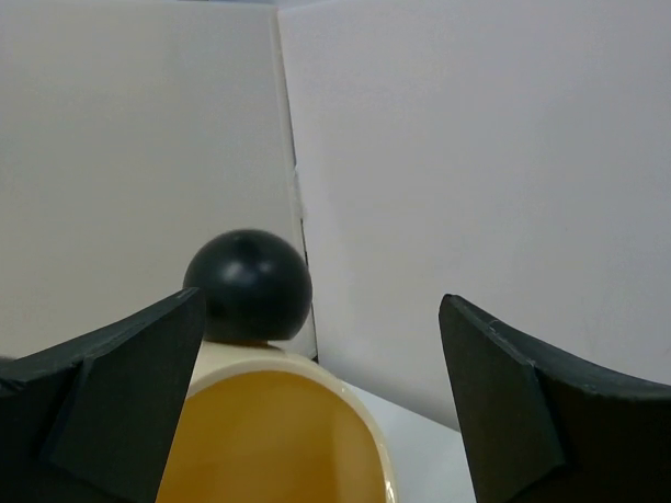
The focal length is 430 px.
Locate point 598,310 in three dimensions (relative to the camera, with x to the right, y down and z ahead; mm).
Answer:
(272, 61, 441)

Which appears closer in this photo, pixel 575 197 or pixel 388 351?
pixel 575 197

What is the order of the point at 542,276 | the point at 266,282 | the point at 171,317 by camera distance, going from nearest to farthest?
the point at 171,317 → the point at 266,282 → the point at 542,276

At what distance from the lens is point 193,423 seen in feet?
0.68

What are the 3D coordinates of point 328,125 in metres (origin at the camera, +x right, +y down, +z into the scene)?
(-0.010, -0.170, 0.583)

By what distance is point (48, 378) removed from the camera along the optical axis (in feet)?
0.24

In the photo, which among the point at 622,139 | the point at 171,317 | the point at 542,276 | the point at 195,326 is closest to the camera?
the point at 171,317

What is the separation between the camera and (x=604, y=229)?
0.41 meters

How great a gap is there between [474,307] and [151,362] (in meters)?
0.09

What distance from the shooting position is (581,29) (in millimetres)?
371

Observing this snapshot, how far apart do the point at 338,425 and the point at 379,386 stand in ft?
1.55

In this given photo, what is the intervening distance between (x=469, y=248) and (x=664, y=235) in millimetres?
188

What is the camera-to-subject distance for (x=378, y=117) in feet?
1.74

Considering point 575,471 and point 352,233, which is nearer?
point 575,471

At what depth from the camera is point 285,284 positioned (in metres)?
0.24

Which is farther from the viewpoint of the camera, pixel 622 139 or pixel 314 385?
pixel 622 139

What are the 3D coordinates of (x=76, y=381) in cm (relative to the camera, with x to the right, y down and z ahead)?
(-4.8, 2.4, 7.9)

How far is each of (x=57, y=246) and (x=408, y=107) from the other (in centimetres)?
39.8

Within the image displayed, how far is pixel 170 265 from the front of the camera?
515 mm

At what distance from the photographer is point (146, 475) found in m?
0.11

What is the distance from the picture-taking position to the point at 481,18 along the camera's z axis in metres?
0.42

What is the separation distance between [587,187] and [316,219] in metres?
0.37

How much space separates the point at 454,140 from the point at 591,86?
13.9 cm
